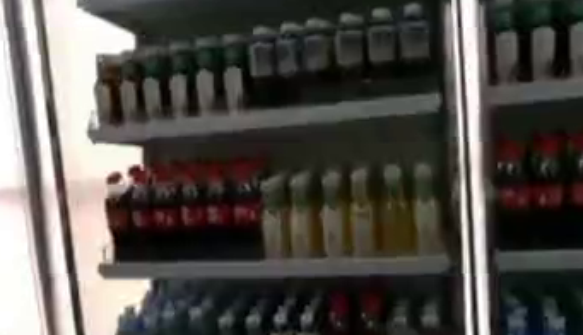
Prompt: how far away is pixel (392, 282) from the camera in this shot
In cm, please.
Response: 149.0 centimeters

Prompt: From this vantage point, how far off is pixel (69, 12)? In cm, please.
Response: 214.8 centimeters

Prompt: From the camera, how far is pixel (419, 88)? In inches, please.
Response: 52.1 inches

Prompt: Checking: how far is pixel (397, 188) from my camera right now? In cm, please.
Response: 130.4 centimeters

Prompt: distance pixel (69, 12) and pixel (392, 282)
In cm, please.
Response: 156.1 centimeters

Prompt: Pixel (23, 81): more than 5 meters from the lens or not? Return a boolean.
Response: false

